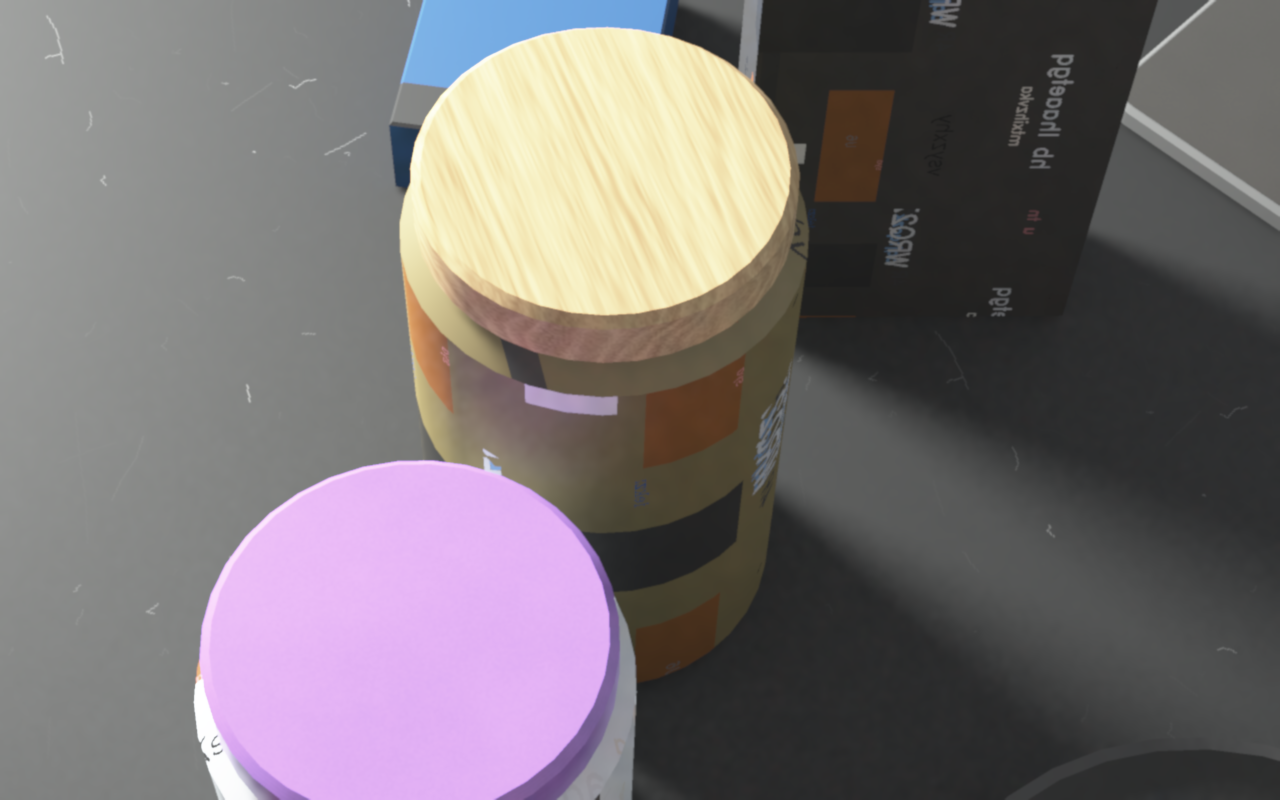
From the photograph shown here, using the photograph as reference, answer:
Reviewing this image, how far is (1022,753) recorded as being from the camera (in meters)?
0.545

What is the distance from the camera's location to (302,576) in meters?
0.439

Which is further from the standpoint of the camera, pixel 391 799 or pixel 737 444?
pixel 737 444

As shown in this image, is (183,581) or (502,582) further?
(183,581)

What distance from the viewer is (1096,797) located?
0.508 metres

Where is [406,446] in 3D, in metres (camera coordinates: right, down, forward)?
(-0.061, 0.012, 0.590)

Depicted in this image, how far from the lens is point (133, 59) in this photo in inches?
26.07

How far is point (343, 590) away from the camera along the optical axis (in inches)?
17.22

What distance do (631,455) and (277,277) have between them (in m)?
0.193

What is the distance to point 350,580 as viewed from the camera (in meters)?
0.439

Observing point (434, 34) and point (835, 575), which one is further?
point (434, 34)

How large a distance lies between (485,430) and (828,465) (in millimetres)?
149

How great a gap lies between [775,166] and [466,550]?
0.098 meters

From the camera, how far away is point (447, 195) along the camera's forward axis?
442 mm

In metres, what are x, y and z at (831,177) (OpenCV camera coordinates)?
(0.048, -0.056, 0.565)

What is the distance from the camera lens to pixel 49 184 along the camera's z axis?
0.636m

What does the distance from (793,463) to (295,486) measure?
5.10 inches
